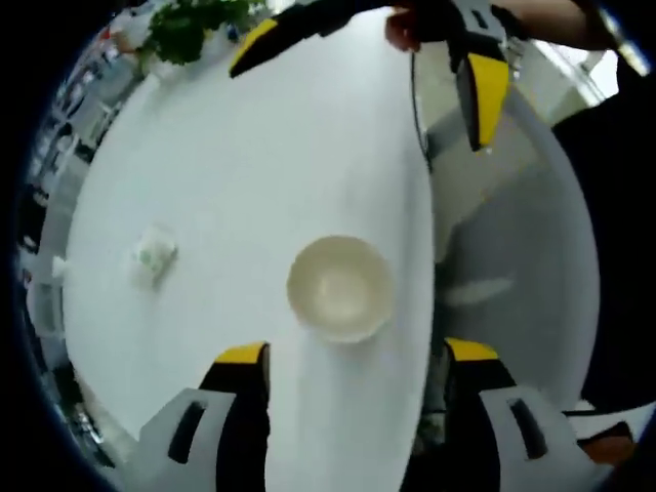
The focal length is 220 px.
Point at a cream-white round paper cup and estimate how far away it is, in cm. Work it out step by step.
Position in the image: (340, 289)
Endpoints: (303, 250), (379, 327)
Apparent size = √((379 - 303)² + (327 - 250)²) = 108 px
True size ≈ 7.4 cm
Depth = focal length · true size / apparent size = 220 · 7.4 / 108 = 15.1 cm
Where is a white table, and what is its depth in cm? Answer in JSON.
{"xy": [237, 174], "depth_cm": 27.6}
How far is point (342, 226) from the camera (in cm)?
26.1
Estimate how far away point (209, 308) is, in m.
0.236
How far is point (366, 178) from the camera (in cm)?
27.5
